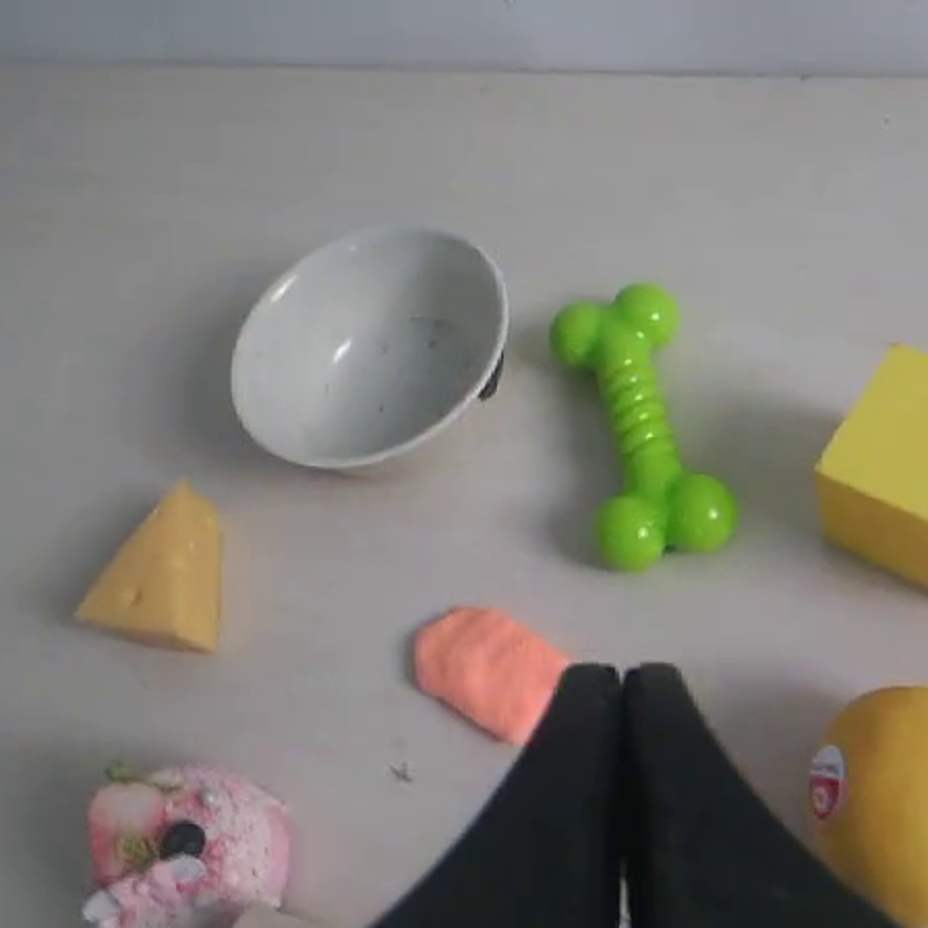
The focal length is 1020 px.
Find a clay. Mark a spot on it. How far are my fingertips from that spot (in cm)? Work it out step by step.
Where the fingertips would meet: pixel (625, 743), depth ≈ 12.0 cm
Clay: pixel (485, 668), depth ≈ 39.6 cm
Ahead = object depth − fingertip depth = 39.6 − 12.0 = 27.6 cm
Right of the fingertips ≈ -5.1 cm
Down from the fingertips ≈ 4.8 cm
Distance = √(ahead² + right² + down²) = √(27.6² + (-5.1)² + 4.8²) = 28.5 cm
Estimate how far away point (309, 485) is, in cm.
47.3
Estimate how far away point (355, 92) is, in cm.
61.1
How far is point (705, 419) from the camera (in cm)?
44.6
